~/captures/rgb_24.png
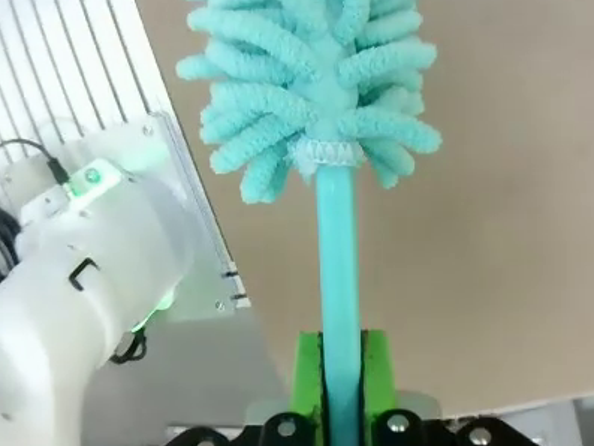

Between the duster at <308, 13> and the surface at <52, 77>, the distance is 500 mm.
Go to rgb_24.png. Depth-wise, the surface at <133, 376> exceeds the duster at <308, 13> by 1662 mm.
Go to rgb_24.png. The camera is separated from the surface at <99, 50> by 505 mm.
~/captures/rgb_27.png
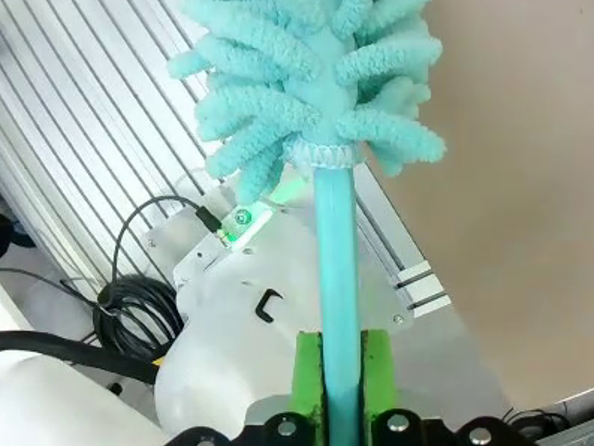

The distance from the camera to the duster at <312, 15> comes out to 106 mm.
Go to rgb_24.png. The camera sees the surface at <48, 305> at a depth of 392 mm.
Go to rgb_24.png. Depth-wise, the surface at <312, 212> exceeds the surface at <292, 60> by 267 mm.
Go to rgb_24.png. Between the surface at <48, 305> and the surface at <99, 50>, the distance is 266 mm.
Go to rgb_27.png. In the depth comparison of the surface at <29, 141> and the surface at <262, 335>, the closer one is the surface at <262, 335>.
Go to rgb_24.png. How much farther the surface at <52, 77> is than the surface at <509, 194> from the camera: 177 mm.
